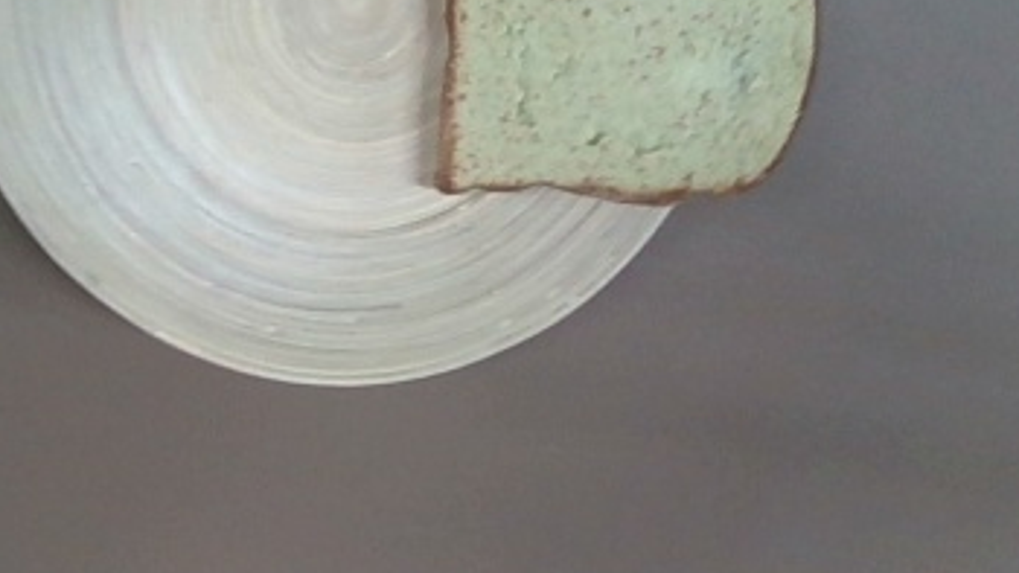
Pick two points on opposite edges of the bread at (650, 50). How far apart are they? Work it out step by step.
True size ≈ 14.1 cm
Opposite edges: (449, 38), (813, 61)
Size in pixels = √((813 − 449)² + (61 − 38)²) = 365 px
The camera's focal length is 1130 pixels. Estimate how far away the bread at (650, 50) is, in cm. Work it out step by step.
Depth = focal length × true size / size in pixels = 1130 × 14.1 / 365 = 43.7 cm
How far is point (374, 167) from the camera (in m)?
0.474
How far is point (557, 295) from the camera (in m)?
0.488
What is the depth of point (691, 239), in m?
0.535
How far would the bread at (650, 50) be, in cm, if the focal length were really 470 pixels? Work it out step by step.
Depth = focal length × true size / size in pixels = 470 × 14.1 / 365 = 18.2 cm
